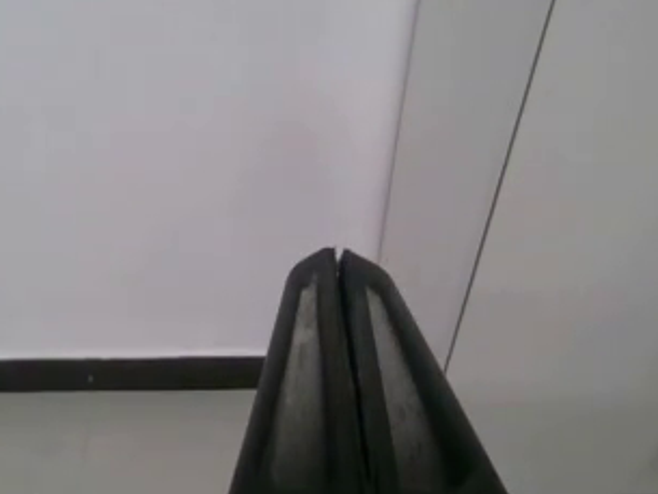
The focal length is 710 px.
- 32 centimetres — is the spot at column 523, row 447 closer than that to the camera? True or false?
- false
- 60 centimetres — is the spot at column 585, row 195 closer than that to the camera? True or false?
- true
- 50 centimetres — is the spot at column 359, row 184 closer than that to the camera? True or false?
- false
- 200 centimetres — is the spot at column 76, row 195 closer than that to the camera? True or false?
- true
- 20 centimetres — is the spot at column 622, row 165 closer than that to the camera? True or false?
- false
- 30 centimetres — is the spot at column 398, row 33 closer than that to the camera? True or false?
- false
